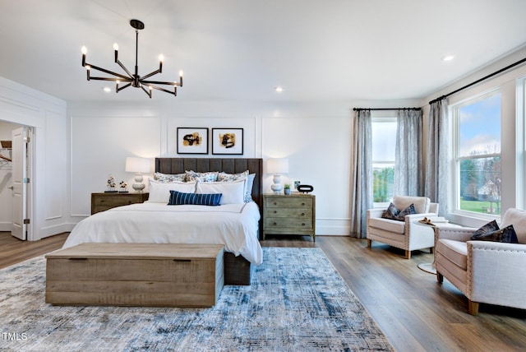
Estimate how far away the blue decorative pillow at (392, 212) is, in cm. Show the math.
Edges: (393, 203), (382, 217)
Actual span: about 28.7 cm
Span in pixels = sqrt((393 - 382)^2 + (217 - 203)^2) = 18 px
Focal length: about 250 px
Depth = focal length * actual span / span in pixels = 250 * 28.7 / 18 = 398.6 cm
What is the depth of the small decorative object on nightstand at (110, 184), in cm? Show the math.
Edges: (110, 175), (110, 192)
Actual span: about 32.1 cm
Span in pixels = 192 - 175 = 17 px
Depth = focal length * actual span / span in pixels = 250 * 32.1 / 17 = 472.1 cm
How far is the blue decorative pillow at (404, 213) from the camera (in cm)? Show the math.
Edges: (395, 219), (414, 207)
Actual span: about 34.6 cm
Span in pixels = sqrt((414 - 395)^2 + (219 - 207)^2) = 22 px
Depth = focal length * actual span / span in pixels = 250 * 34.6 / 22 = 393.2 cm
